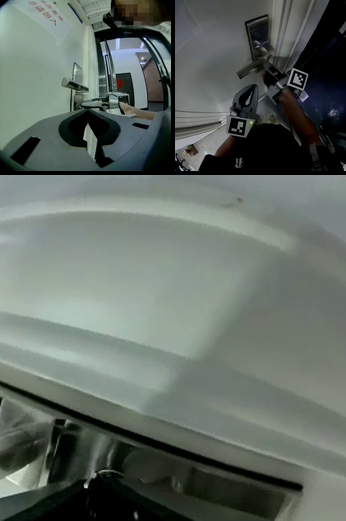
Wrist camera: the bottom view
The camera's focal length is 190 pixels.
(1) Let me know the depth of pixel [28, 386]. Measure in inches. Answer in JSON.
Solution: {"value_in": 4.5}
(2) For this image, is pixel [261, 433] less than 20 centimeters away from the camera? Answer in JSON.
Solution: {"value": true}
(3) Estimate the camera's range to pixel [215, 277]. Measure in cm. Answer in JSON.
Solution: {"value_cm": 10.6}
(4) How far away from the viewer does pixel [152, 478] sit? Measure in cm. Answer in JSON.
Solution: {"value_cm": 10.6}
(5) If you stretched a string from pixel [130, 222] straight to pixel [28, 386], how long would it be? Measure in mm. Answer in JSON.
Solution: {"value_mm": 132}
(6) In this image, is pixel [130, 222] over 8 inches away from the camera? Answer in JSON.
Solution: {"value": false}
